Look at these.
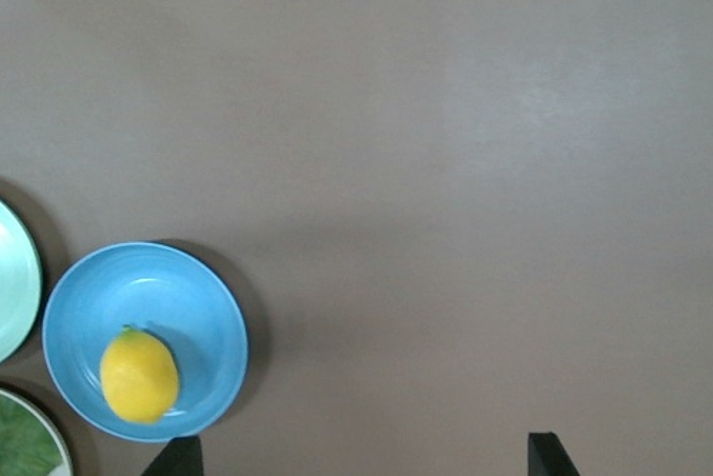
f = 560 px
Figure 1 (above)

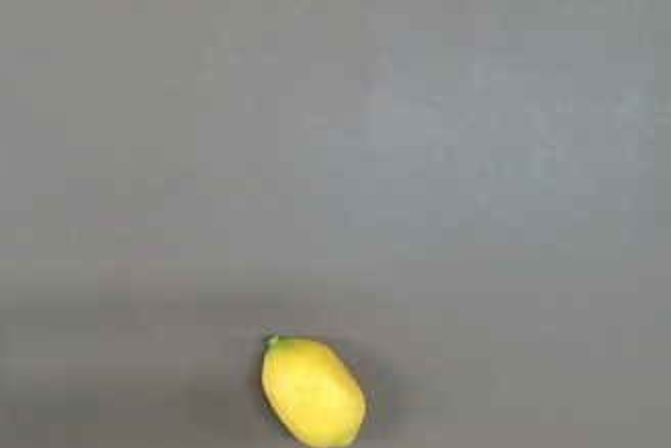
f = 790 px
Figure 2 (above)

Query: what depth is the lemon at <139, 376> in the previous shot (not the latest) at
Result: Maybe 49.2 cm.
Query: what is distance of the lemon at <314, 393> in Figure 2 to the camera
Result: Maybe 54.7 cm.
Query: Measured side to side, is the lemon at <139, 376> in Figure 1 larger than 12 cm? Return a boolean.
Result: False
